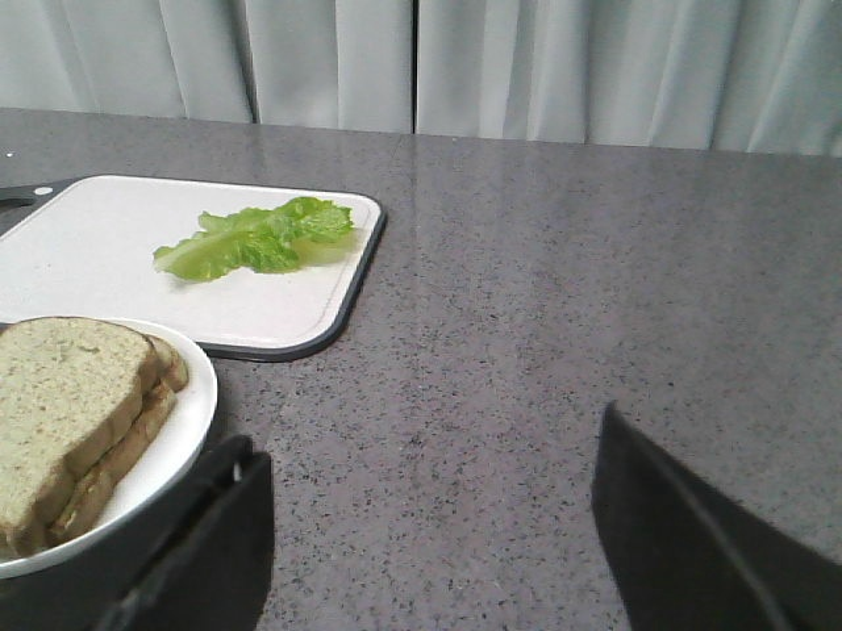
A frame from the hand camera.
If a hook dragged the lettuce horizontally until it lined up with the picture's centre, would it move left or right? Answer: right
Would a person facing the camera need to reach to their right to get the lettuce? Answer: yes
